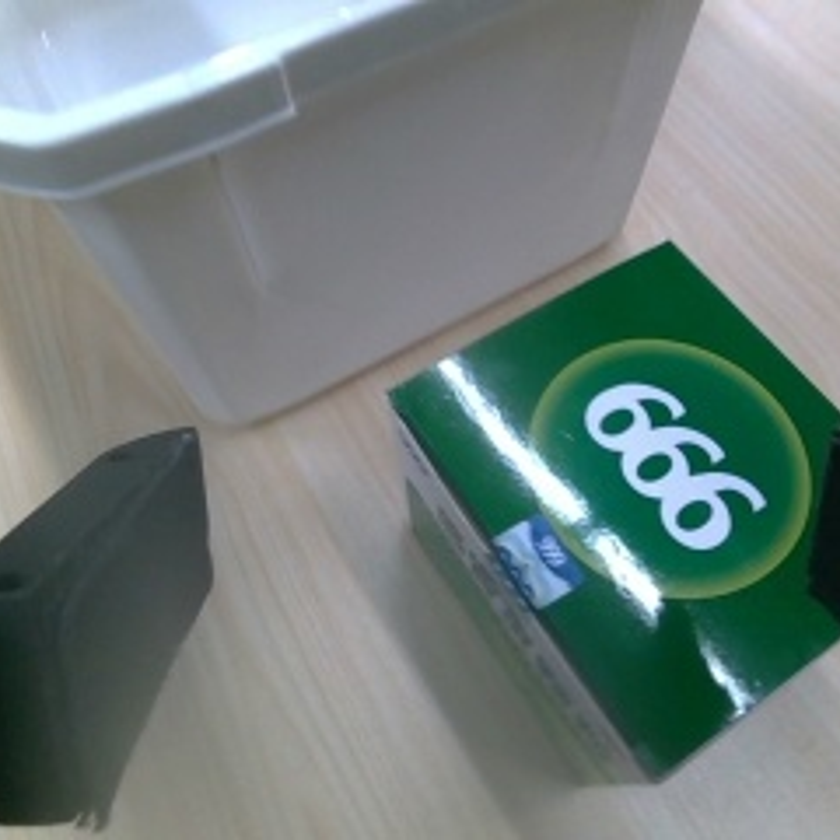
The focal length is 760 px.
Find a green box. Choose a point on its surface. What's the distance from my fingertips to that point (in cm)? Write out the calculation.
Where the fingertips would meet: at (503, 463), depth ≈ 11.2 cm
Green box: at (617, 432), depth ≈ 14.9 cm
Forward = object depth - fingertip depth = 14.9 - 11.2 = 3.7 cm
Right of the fingertips ≈ 2.5 cm
Down from the fingertips ≈ -0.4 cm
Straight-line distance = √(forward² + right² + down²) = √(3.7² + 2.5² + (-0.4)²) = 4.5 cm
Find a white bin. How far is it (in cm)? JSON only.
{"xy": [323, 166], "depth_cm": 15.4}
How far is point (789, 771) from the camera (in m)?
0.19
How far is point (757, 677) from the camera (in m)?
0.13
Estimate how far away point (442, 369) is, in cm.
15.7
